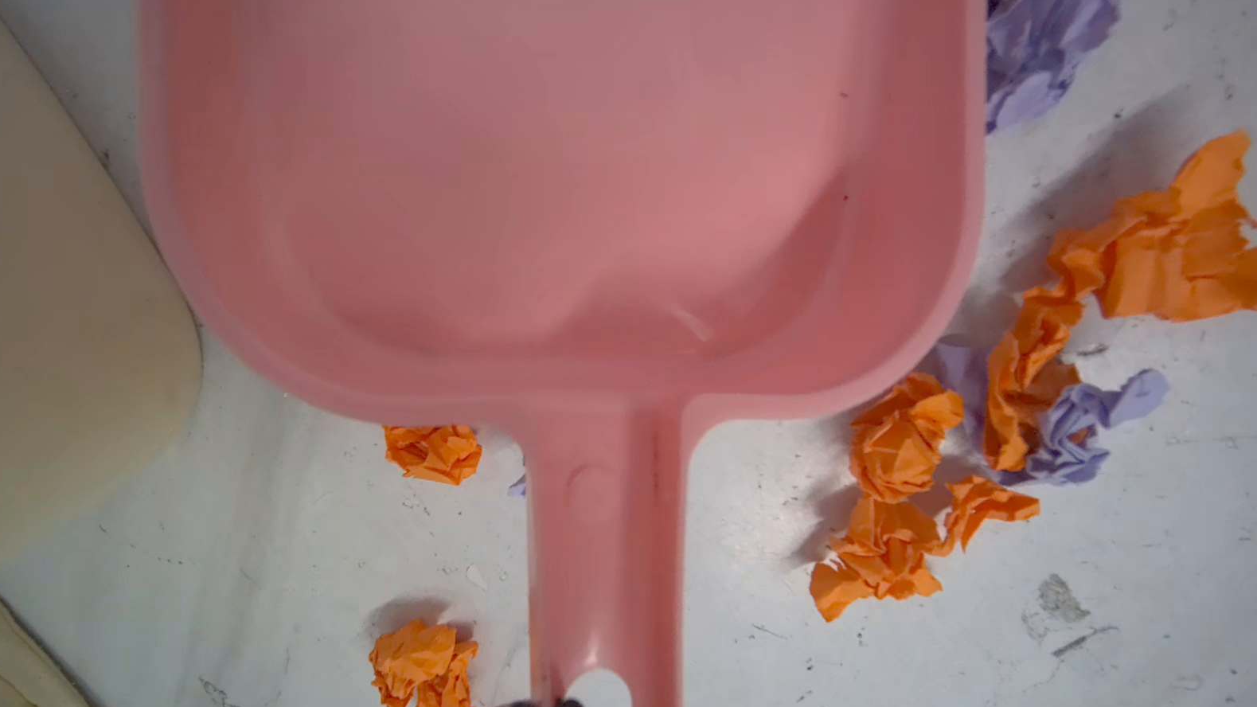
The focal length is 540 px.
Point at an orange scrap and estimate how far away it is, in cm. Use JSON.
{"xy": [438, 455], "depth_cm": 18.1}
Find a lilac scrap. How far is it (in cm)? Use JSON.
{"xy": [1053, 1], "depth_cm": 12.2}
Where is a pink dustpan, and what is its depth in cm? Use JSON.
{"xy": [591, 206], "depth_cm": 12.3}
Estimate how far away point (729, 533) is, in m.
0.186
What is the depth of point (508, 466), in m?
0.194
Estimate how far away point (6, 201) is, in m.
0.149
